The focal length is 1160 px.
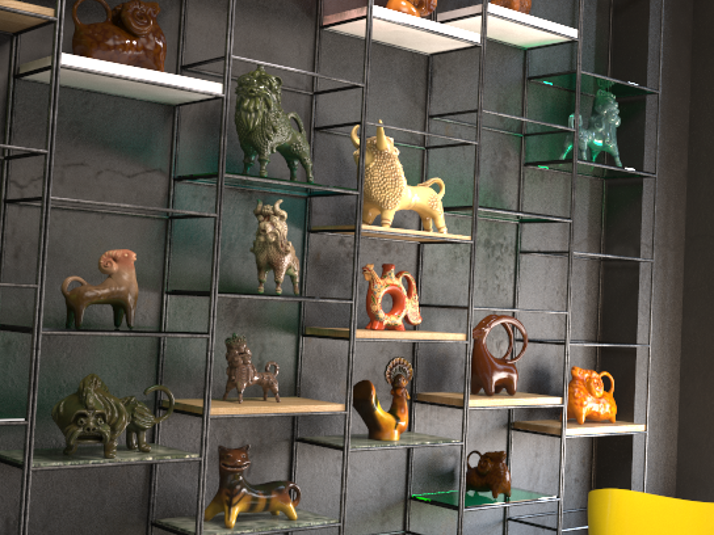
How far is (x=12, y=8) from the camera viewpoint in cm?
290

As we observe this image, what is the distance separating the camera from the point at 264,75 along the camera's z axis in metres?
3.42

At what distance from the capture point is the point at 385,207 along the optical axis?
371 centimetres

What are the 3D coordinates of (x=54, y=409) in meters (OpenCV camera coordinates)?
(-0.78, 0.37, 3.09)

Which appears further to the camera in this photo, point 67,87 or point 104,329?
point 67,87

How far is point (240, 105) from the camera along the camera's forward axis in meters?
3.45

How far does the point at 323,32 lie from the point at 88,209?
1.02m

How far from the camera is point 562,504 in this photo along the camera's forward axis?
4.18m

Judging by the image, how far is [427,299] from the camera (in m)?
4.12

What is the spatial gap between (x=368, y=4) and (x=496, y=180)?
1.02 m

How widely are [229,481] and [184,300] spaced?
0.55 meters

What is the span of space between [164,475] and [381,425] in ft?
2.30

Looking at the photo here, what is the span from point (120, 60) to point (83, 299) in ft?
2.12

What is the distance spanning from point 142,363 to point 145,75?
2.78 ft

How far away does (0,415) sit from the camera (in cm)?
299

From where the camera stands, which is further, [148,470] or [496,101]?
[496,101]

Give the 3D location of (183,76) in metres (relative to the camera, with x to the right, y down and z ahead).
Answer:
(-0.47, -0.52, 3.20)

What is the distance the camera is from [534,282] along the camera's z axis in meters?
4.47

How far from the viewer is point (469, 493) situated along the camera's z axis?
416cm

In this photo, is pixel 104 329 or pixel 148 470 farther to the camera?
pixel 148 470

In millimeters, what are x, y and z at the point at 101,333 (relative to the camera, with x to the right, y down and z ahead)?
(-655, 170, 3055)

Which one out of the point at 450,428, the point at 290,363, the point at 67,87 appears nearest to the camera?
the point at 67,87

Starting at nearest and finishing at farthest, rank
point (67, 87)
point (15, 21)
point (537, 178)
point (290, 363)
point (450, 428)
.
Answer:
point (15, 21) < point (67, 87) < point (290, 363) < point (450, 428) < point (537, 178)
